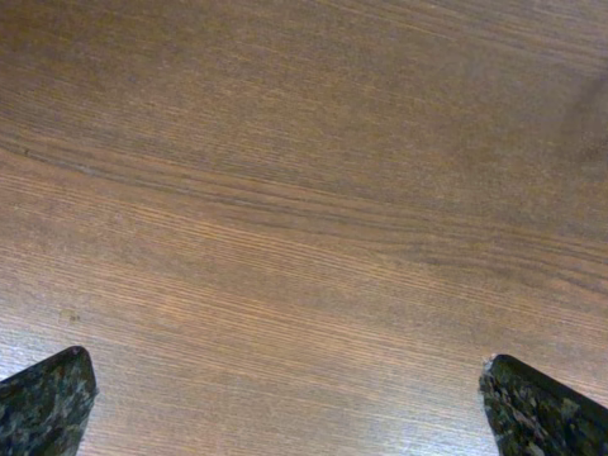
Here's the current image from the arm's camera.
- Calculate the distance from the spot at [487, 71] to the spot at [247, 103].
1: 182 millimeters 2: 98 millimeters 3: 53 millimeters
- 1
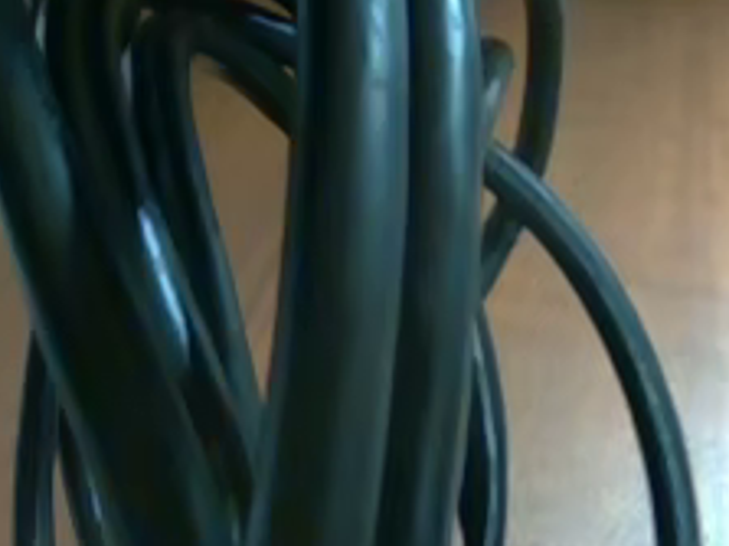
- Calculate the distance from the spot at [269, 207] to the spot at [429, 511].
1: 1059 millimeters 2: 547 millimeters 3: 283 millimeters 4: 2048 millimeters
- 2
